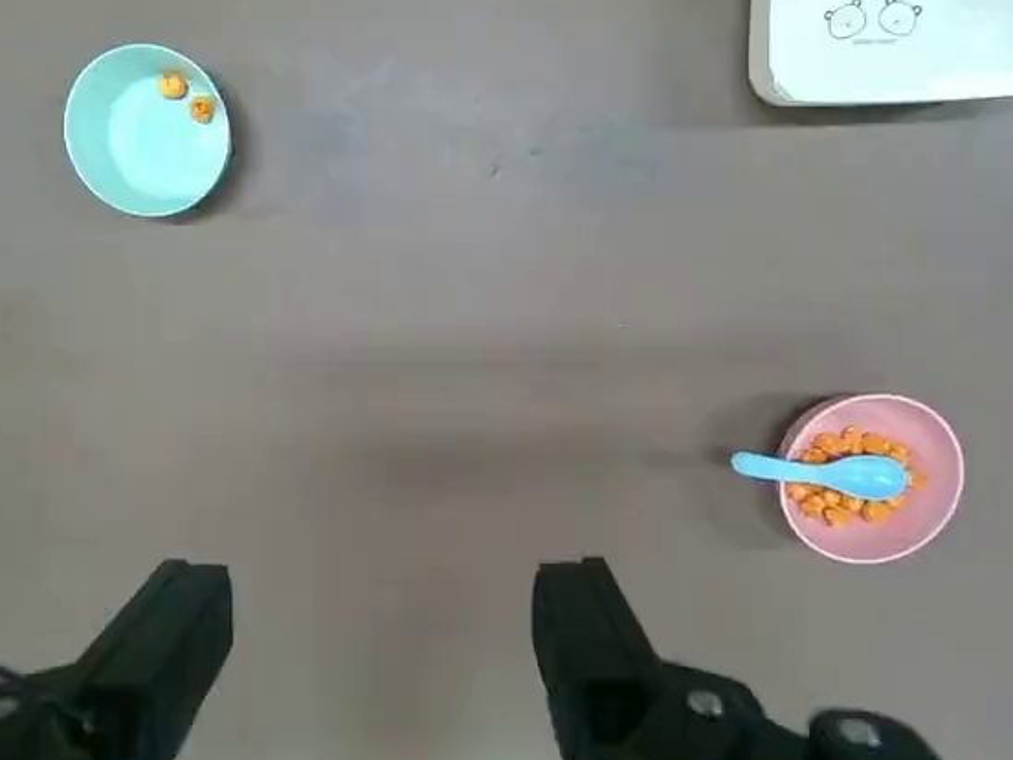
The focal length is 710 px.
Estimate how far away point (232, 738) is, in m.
0.649
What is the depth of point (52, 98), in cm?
54.5
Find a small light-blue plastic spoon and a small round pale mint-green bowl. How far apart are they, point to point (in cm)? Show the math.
Small light-blue plastic spoon: at (812, 472), depth ≈ 53.0 cm
Small round pale mint-green bowl: at (136, 142), depth ≈ 54.5 cm
Gap across the image ≈ 57.2 cm
Depth gap = 54.5 - 53.0 = 1.5 cm
Total distance = √(gap across the image² + depth gap²) = √(57.2² + 1.5²) = 57.2 cm
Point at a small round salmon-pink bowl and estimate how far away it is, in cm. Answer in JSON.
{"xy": [923, 500], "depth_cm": 55.1}
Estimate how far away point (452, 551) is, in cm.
61.0
